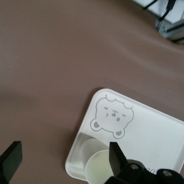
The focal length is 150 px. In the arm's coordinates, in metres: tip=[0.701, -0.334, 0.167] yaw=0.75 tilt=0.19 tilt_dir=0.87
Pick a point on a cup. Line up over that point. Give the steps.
Cup: pixel (98, 168)
Going straight down, the gripper lands at: (55, 116)
Error right in the picture ≈ 0.070 m
Error up in the picture ≈ -0.080 m
Picture right, in the arm's axes = (cos(yaw), sin(yaw)) = (cos(0.75), sin(0.75)) = (0.732, 0.682)
Picture up, in the arm's axes = (-sin(yaw), cos(yaw)) = (-0.682, 0.732)
Move = error right × picture right + error up × picture up = 0.070 × (0.732, 0.682) + (-0.080) × (-0.682, 0.732) = (0.106, -0.011) m
New position = tip + move = (0.701, -0.334) + (0.106, -0.011) = (0.807, -0.345) m
Length of the move = √(0.106² + (-0.011)²) = 0.107 m
Lined up before moving (within 0.02 m)? 0.107 ≥ 0.02, so no
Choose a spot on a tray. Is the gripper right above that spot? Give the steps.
Tray: pixel (154, 130)
Going straight down, the gripper lands at: (55, 116)
Error right in the picture ≈ 0.250 m
Error up in the picture ≈ -0.051 m
Picture right, in the arm's axes = (cos(yaw), sin(yaw)) = (cos(0.75), sin(0.75)) = (0.732, 0.682)
Picture up, in the arm's axes = (-sin(yaw), cos(yaw)) = (-0.682, 0.732)
Move = error right × picture right + error up × picture up = 0.250 × (0.732, 0.682) + (-0.051) × (-0.682, 0.732) = (0.218, 0.133) m
New position = tip + move = (0.701, -0.334) + (0.218, 0.133) = (0.919, -0.201) m
Length of the move = √(0.218² + 0.133²) = 0.255 m
Lined up (within 0.02 m)? 0.255 ≥ 0.02, so no
